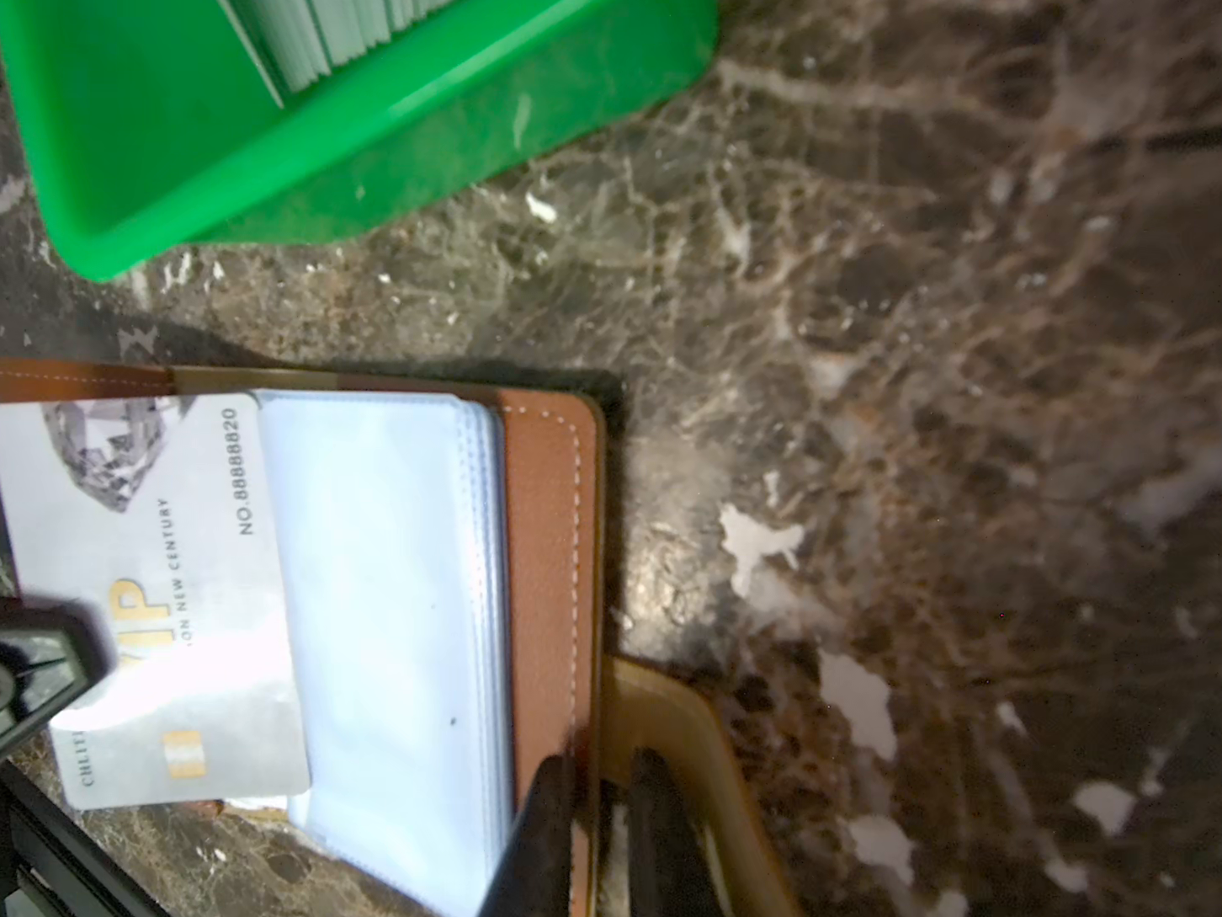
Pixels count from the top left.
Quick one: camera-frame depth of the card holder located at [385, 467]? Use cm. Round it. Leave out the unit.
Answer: 10
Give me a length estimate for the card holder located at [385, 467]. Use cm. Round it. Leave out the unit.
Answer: 9
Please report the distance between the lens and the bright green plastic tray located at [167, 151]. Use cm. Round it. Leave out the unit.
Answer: 9
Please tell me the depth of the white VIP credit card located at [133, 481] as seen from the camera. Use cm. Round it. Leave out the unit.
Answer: 11
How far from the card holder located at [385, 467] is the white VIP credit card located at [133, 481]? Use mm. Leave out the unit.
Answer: 55
